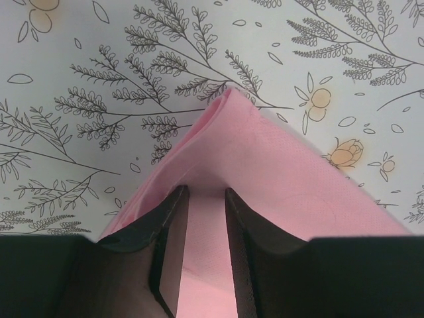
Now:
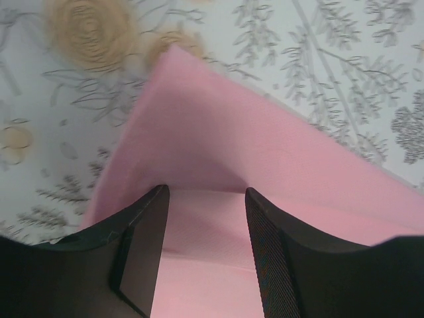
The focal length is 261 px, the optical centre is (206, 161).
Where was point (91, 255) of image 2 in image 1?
on the gripper
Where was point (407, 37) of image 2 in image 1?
out of view
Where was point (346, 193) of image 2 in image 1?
out of view
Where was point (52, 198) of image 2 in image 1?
[88, 77]
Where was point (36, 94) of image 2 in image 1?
out of view
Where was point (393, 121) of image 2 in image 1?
out of view
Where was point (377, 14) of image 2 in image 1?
out of view
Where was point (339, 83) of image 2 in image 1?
out of view
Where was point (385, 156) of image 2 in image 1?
out of view
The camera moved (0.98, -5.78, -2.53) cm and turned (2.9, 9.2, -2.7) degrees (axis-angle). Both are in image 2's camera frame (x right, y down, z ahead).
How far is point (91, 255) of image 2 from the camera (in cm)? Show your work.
Match in image 1: it moves with the camera, so can't triangulate
Estimated depth ≈ 5.5 cm
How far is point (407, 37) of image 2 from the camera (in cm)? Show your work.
Match in image 1: out of view, so can't triangulate
Estimated depth ≈ 14.9 cm
